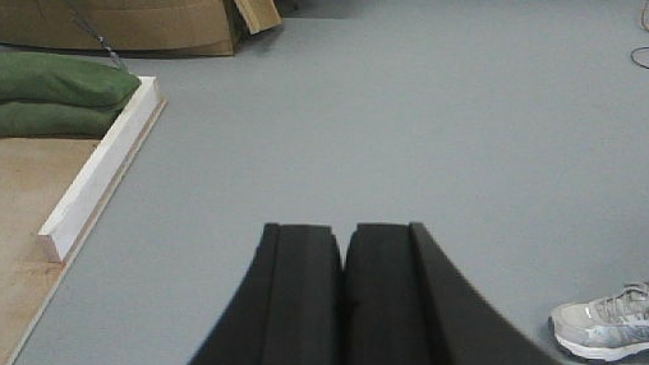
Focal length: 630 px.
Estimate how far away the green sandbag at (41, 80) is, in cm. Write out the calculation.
Physical size ~ 13.1 cm
Opposite edges: (40, 100), (43, 52)
Apparent size = sqrt((43 - 40)**2 + (100 - 52)**2) = 48 px
Depth = focal length * physical size / apparent size = 630 * 13.1 / 48 = 171.9 cm
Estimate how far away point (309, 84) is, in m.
1.968
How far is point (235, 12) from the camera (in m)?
2.145
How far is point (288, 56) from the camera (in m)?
2.137
